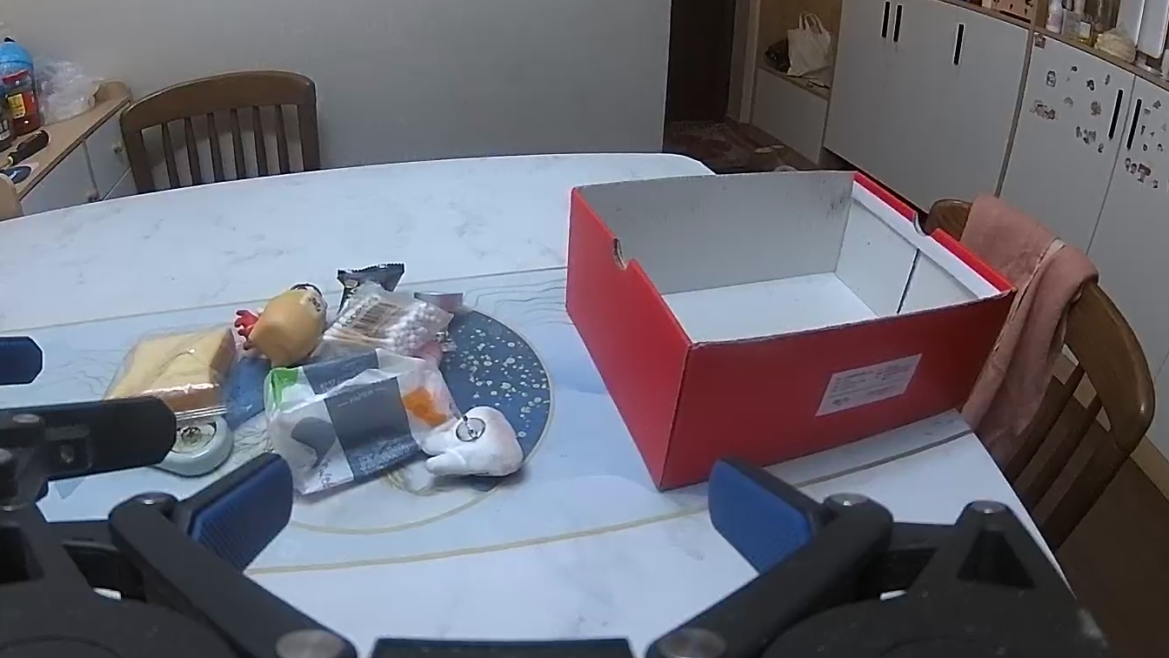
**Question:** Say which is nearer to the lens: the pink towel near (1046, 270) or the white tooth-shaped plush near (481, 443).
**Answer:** The white tooth-shaped plush is closest.

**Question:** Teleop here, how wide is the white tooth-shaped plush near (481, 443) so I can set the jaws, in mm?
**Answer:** I'd say 38 mm.

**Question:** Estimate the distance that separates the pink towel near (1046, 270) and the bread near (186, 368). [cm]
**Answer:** About 87 cm, straight-line.

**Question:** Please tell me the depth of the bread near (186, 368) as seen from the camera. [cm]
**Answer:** Roughly 41 cm.

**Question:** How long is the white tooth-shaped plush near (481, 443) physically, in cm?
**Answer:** It's about 6 cm long.

